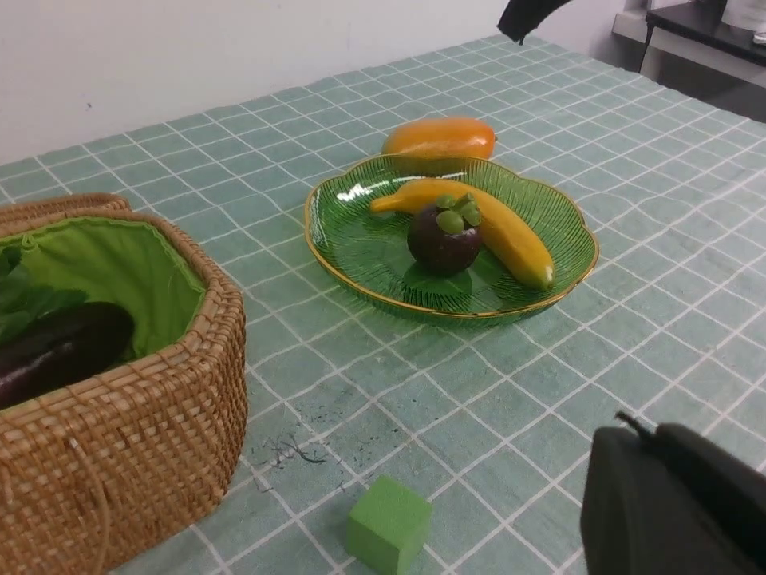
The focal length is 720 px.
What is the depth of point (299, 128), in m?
0.83
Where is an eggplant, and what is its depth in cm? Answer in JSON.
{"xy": [73, 342], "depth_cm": 42.4}
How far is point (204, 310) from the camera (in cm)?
37.5
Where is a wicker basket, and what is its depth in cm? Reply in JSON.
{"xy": [52, 488], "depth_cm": 33.2}
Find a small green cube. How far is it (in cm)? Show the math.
Position in the image: (388, 516)
Edge pixels: (355, 504), (421, 549)
Span in pixels = sqrt((421 - 355)^2 + (549 - 504)^2) = 80 px
Actual span ≈ 4.5 cm
Depth = focal length * actual span / span in pixels = 720 * 4.5 / 80 = 40.5 cm
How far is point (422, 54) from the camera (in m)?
1.05
